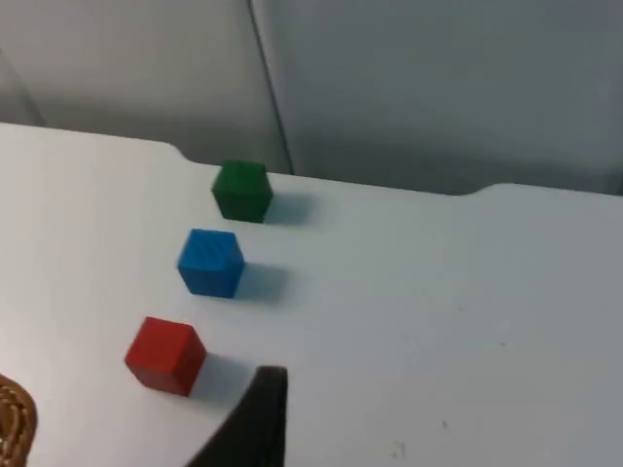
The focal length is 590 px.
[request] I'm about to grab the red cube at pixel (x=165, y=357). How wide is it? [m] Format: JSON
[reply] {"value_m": 0.066}
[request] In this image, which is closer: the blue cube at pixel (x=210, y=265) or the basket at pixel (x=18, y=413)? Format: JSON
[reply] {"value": "basket"}
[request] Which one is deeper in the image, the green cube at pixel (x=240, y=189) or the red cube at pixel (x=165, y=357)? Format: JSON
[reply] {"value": "green cube"}
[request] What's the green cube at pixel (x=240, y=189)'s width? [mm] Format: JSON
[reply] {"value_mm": 70}
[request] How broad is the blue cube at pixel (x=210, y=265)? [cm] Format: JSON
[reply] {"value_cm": 7.1}
